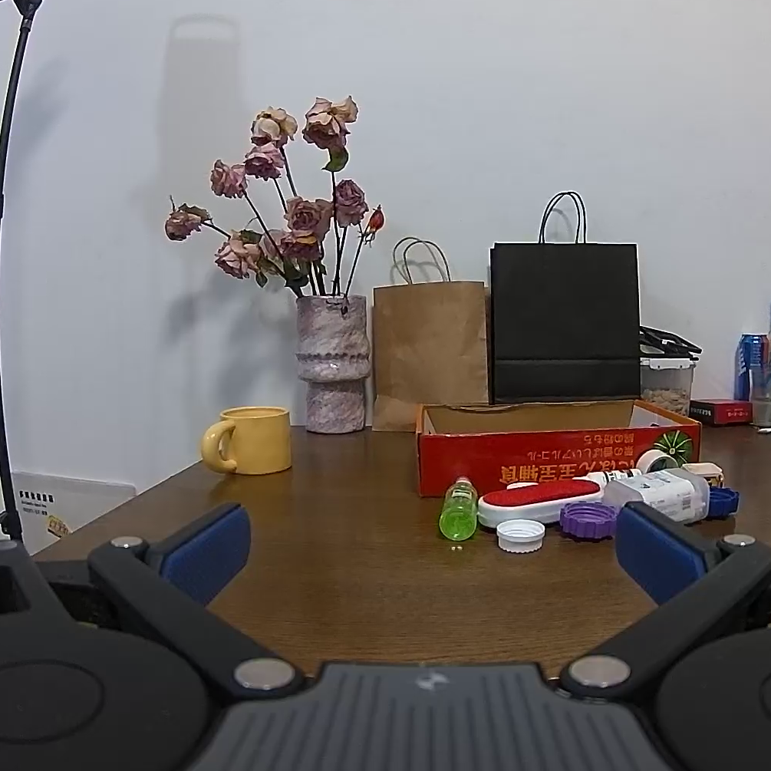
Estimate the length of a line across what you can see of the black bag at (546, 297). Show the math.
True span ≈ 25.9 cm
Edges: (490, 298), (638, 296)
Span in pixels = √((638 − 490)² + (298 − 296)²) = 148 px
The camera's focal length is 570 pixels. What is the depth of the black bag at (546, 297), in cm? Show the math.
Distance from the camera = focal length × true span ÷ span in pixels = 570 × 25.9 ÷ 148 = 99.8 cm
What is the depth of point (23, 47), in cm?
75.1
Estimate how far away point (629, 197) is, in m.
1.040
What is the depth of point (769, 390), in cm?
93.3
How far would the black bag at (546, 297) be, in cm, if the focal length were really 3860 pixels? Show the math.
Distance from the camera = focal length × true span ÷ span in pixels = 3860 × 25.9 ÷ 148 = 675.5 cm
